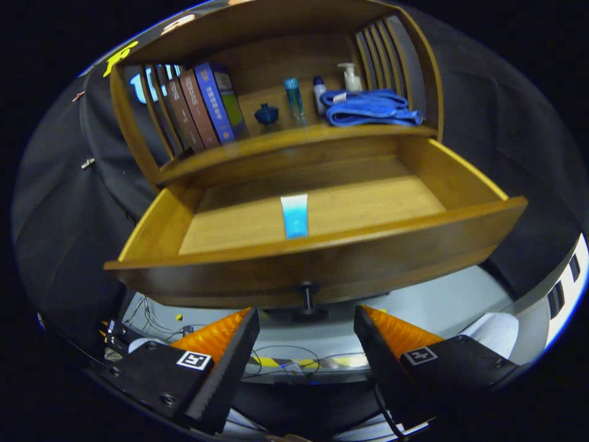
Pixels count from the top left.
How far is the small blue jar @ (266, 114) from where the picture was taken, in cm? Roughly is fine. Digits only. 44
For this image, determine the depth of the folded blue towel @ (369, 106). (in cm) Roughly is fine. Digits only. 28
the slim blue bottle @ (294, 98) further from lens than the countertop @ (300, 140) yes
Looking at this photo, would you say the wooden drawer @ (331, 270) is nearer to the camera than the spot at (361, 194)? yes
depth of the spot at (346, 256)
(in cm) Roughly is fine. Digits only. 14
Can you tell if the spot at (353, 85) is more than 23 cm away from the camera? yes
